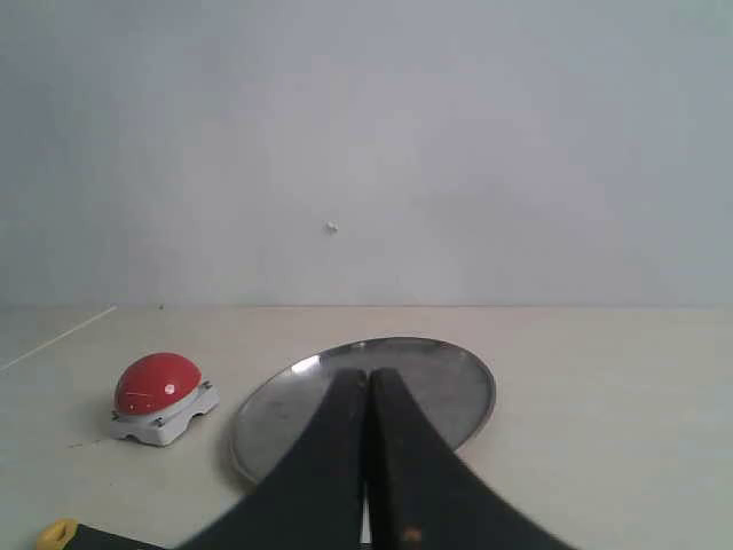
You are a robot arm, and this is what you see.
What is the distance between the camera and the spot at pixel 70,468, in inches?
22.9
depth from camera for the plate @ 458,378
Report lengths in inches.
22.5
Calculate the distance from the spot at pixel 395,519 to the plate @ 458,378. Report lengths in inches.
20.6
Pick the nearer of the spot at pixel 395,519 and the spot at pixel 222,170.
spot at pixel 395,519
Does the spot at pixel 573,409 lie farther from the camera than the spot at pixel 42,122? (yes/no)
no
